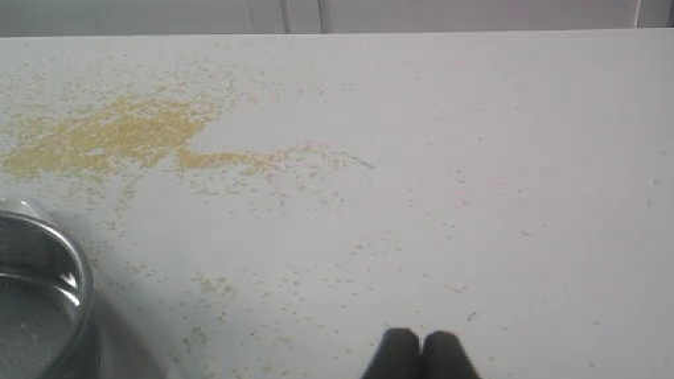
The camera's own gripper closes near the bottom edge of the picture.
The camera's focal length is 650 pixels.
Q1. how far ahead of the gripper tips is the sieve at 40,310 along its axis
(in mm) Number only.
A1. 218

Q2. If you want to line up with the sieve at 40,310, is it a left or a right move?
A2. left

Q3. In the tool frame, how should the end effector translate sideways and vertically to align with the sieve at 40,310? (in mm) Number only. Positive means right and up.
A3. [-206, -110]

